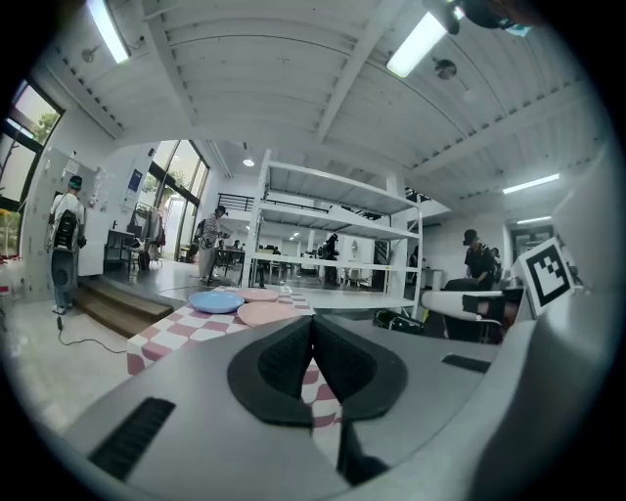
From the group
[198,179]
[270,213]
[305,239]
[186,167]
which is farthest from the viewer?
[305,239]

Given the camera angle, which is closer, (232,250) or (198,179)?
(232,250)

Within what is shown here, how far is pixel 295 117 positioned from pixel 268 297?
222.1cm

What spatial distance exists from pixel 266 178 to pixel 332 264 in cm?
117.9

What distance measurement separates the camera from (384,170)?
2.255 metres

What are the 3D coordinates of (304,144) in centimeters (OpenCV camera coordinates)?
(-9.2, -151.1, 193.9)

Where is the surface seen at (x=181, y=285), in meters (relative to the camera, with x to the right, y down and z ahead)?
(-2.304, 0.705, 2.081)

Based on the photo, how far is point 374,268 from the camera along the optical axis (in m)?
1.448

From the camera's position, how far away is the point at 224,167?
5866mm

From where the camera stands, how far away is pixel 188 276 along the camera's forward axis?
278.9 cm

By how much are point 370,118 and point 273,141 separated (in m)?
1.400

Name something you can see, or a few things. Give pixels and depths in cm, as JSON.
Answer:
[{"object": "blue plate", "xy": [216, 303], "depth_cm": 60.4}, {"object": "pink plate", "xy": [266, 313], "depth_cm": 58.3}]

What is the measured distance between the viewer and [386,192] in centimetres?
156.6

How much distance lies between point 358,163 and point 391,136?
27.02 inches

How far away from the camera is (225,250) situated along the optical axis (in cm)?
275.2

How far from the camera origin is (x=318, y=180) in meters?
1.501

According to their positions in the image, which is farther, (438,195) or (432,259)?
(432,259)

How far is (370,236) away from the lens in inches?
82.71
